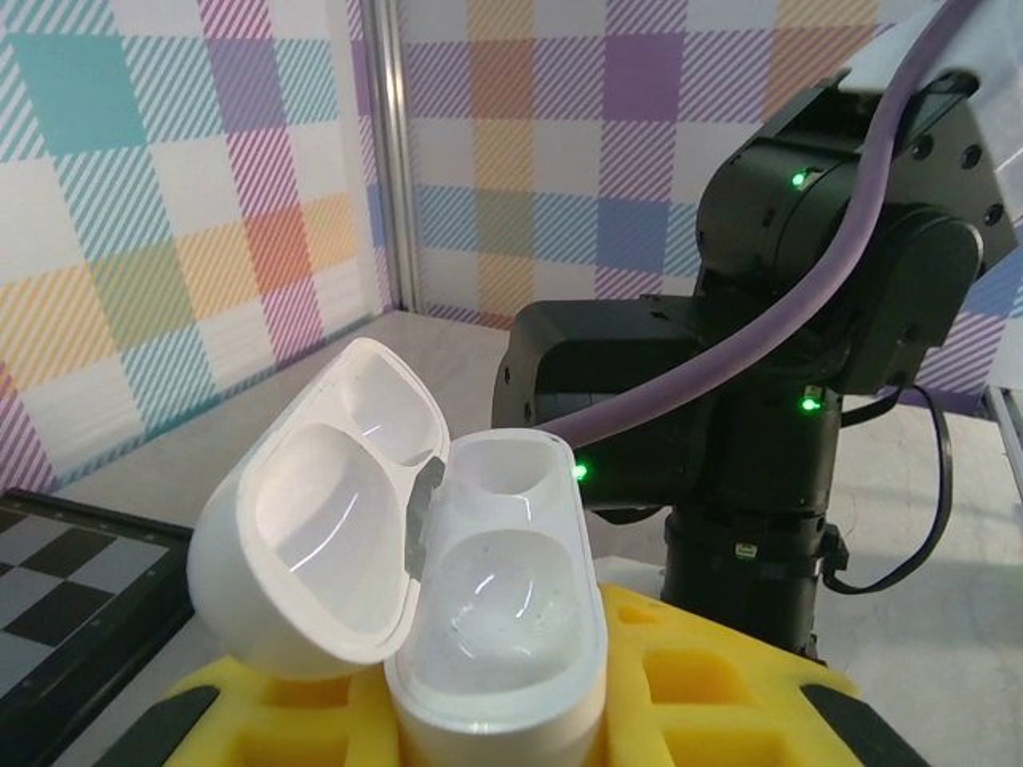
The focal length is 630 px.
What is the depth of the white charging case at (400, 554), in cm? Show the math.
Real size ≈ 3.8 cm
Edge pixels: (236, 467), (604, 663)
Size in the image = √((604 - 236)² + (663 - 467)²) = 417 px
Depth = focal length × real size / size in the image = 630 × 3.8 / 417 = 5.7 cm
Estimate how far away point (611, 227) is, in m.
0.78
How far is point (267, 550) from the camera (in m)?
0.05
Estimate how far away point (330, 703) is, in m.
0.06
